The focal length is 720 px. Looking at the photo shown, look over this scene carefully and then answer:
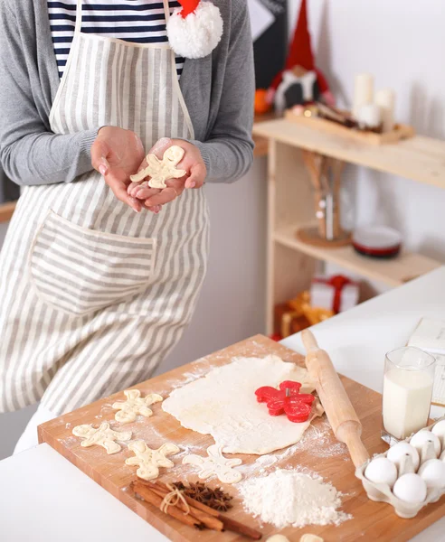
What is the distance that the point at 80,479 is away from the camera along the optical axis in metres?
0.98

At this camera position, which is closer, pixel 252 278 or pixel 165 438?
pixel 165 438

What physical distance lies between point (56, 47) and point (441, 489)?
2.93ft

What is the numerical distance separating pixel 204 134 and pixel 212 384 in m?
0.47

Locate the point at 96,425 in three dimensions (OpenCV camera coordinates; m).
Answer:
(-0.19, 0.23, 1.06)

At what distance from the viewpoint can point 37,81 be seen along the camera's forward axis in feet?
3.94

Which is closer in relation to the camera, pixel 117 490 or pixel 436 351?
pixel 117 490

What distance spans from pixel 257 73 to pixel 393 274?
2.85 feet

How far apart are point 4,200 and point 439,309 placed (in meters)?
1.25

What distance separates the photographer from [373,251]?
2.18 meters

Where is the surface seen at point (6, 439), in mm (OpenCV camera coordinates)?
(-614, 480, 2045)

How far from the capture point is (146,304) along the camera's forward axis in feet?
4.27

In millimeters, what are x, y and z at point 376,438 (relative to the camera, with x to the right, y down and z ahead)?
(223, 242, 1038)

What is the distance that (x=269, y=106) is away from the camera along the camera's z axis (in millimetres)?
2500

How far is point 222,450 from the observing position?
3.30 ft

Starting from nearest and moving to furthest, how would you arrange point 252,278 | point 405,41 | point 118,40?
point 118,40 < point 405,41 < point 252,278

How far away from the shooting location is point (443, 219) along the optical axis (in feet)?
7.09

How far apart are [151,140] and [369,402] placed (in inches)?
22.9

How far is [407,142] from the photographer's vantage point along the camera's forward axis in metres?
2.06

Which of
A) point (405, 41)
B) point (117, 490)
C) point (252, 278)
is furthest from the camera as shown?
point (252, 278)

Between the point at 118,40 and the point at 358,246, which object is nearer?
the point at 118,40

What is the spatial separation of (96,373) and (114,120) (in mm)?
441

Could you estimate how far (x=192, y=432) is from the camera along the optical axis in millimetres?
1048
